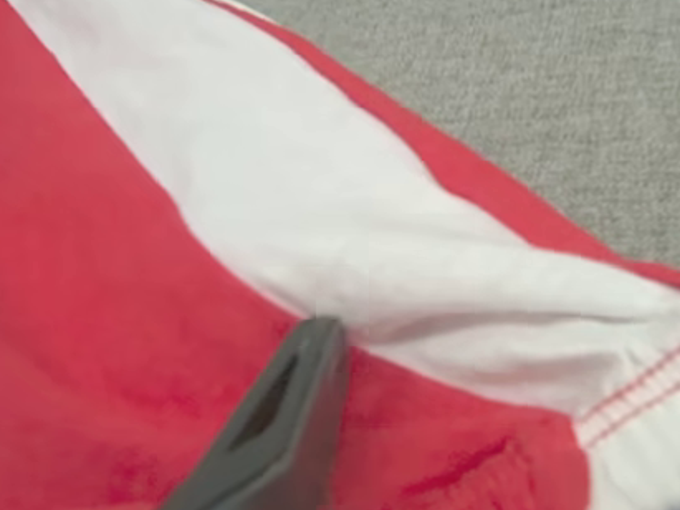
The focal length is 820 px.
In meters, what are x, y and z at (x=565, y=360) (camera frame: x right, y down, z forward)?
(0.026, 0.012, 0.093)

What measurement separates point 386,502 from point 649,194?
0.213 feet

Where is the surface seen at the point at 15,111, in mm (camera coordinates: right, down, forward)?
(-69, -31, 191)

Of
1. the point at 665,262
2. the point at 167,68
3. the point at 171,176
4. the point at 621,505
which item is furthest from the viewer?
the point at 167,68

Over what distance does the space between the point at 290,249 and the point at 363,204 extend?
0.013 metres

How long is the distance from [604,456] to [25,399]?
0.293ft

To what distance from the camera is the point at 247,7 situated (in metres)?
0.201

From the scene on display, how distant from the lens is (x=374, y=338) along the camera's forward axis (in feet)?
0.376

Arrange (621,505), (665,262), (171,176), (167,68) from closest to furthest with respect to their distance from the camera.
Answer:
(621,505) < (665,262) < (171,176) < (167,68)

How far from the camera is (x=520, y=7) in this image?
0.560ft

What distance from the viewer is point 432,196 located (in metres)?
0.126

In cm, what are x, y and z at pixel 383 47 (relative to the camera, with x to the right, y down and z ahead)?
(1.0, -4.5, 17.8)

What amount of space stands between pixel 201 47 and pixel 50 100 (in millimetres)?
37

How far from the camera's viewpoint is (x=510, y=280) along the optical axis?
102 mm

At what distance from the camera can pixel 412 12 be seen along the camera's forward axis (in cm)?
18.4

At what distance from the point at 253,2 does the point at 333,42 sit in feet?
0.124

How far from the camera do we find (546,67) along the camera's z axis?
154 mm

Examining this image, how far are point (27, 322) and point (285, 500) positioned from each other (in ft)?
0.254

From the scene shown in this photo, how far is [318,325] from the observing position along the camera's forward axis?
0.340 feet

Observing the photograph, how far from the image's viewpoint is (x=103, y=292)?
5.67 inches

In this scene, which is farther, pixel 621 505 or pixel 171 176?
pixel 171 176

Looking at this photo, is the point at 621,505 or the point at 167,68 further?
the point at 167,68

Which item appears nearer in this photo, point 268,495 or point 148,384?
point 268,495
